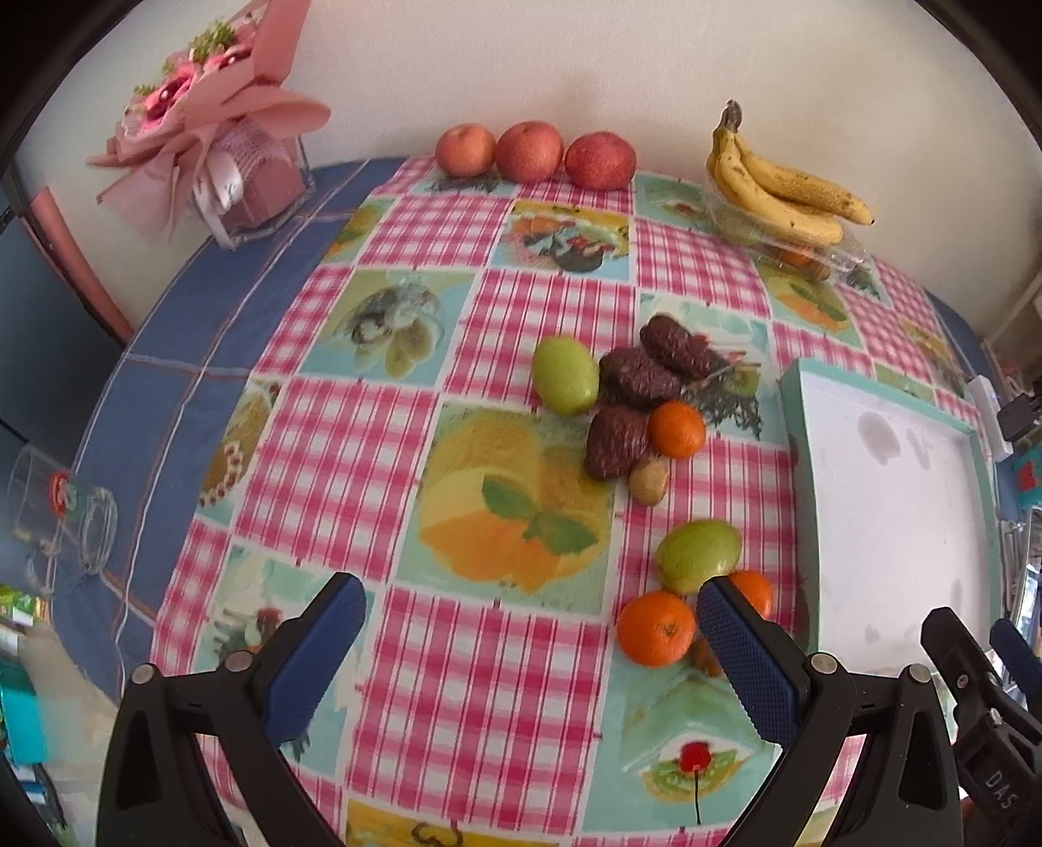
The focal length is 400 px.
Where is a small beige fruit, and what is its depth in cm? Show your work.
Location: (649, 481)
Edges: (648, 457), (648, 506)
Apparent span = 506 - 457 = 49 px
Actual span: about 2.7 cm
Depth = focal length * actual span / apparent span = 400 * 2.7 / 49 = 22.0 cm
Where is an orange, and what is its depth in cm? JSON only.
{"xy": [656, 625], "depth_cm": 16.7}
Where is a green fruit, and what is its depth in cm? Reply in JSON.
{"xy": [700, 551], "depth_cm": 17.9}
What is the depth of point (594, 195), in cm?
36.0
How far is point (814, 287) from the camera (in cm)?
30.6
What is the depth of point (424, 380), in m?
0.254
